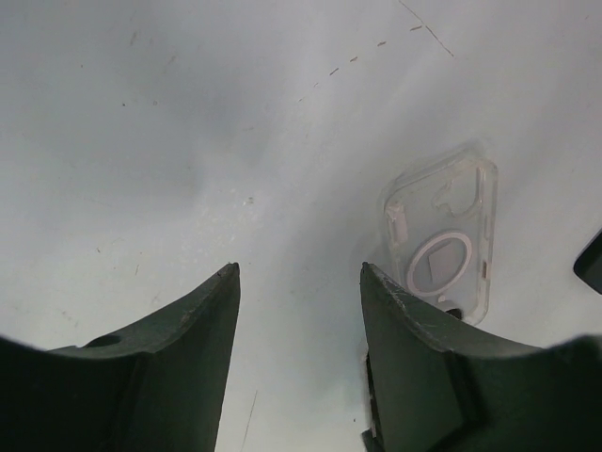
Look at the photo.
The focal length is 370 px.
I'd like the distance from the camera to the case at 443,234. around 9.4 inches
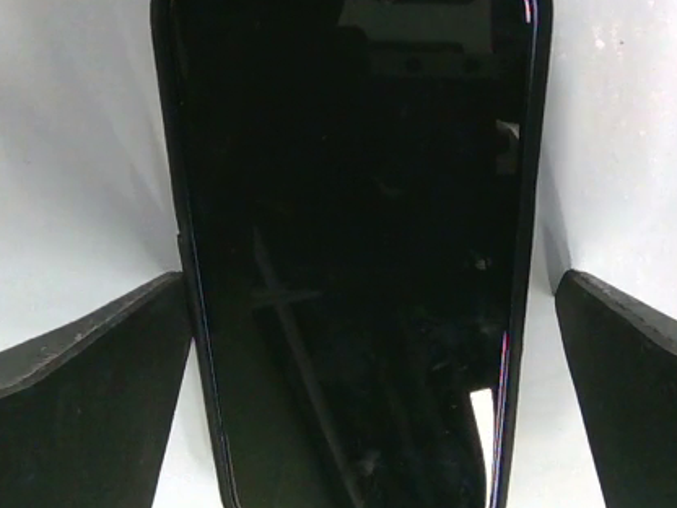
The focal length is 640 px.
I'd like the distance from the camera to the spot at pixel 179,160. around 5.2 inches
